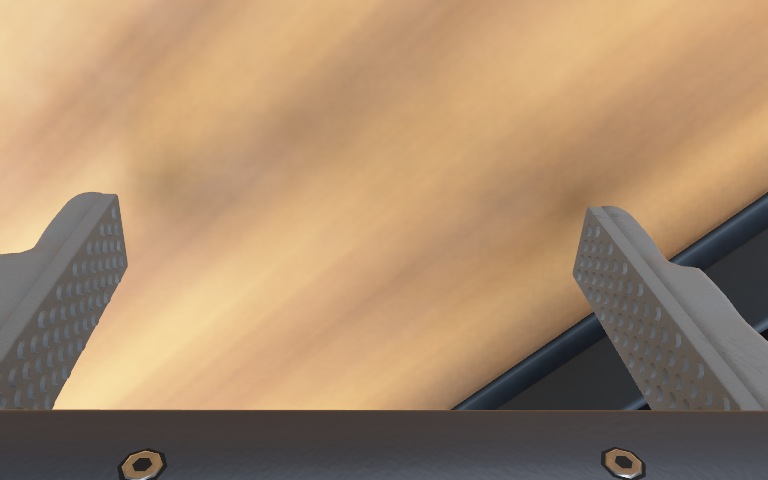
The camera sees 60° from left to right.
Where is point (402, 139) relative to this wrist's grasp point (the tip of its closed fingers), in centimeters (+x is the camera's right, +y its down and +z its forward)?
(1.1, -2.5, 1.2)

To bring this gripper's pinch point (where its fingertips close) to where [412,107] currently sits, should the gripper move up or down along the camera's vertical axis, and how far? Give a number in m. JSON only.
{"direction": "up", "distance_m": 0.033}

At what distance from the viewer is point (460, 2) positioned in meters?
0.16

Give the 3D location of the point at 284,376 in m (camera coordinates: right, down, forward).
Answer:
(-0.032, 0.043, 0.212)

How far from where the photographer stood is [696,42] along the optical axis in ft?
0.55

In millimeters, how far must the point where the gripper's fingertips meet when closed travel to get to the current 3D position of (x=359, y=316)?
46

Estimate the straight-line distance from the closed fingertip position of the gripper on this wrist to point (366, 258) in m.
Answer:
0.03

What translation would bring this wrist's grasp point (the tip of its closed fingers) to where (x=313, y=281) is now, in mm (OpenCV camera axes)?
(-14, 13, 32)

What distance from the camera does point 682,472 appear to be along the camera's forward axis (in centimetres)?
7.1

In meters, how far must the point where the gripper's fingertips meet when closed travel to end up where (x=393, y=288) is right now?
0.04

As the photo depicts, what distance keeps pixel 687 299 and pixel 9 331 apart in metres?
0.12

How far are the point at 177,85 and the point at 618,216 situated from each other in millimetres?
111

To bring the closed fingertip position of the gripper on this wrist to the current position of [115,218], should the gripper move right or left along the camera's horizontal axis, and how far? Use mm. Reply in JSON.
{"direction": "left", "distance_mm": 54}

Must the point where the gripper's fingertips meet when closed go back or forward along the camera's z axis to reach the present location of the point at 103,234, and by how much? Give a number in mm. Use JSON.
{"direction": "back", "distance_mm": 20}

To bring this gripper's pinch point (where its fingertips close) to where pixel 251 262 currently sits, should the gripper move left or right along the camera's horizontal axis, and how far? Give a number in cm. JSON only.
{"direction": "left", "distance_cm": 3.1}

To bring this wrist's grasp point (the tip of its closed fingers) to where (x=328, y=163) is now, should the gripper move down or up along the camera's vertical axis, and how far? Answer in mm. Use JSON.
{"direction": "up", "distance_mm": 19}

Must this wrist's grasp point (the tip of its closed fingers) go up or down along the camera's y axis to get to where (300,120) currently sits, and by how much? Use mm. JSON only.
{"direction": "up", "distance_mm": 30}

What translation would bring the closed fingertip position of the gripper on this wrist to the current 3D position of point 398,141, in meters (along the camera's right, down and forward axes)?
(0.010, -0.025, 0.012)

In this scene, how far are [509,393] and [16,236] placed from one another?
0.506ft

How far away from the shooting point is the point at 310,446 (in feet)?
0.23
